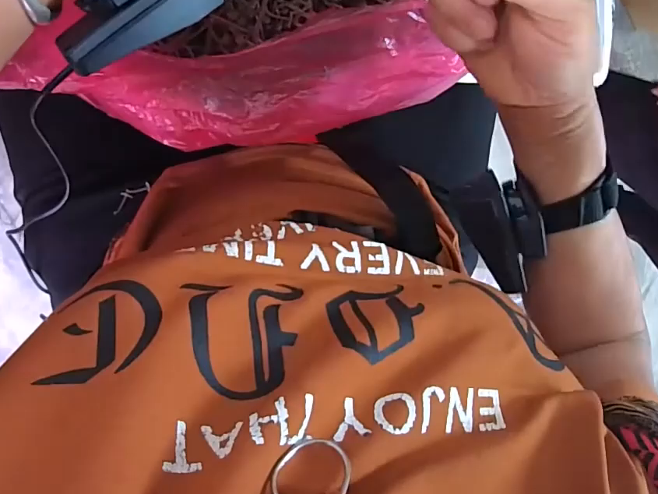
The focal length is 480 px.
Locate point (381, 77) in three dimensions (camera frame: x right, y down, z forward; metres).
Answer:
(0.032, -0.095, 0.261)

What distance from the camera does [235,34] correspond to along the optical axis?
0.869ft

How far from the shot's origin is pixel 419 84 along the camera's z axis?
26.2 centimetres

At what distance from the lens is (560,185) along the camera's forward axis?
237 mm

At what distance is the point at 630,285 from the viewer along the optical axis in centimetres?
26.6

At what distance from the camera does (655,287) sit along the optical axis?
1.773 m

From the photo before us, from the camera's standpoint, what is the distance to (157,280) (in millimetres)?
186

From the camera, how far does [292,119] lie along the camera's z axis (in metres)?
0.261

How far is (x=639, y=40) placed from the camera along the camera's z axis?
45.99 inches

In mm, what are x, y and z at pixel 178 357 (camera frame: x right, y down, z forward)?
(-51, 39, 157)

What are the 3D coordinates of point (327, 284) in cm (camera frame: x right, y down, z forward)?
(-0.1, 1.8, 22.6)

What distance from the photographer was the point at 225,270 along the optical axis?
0.681 feet
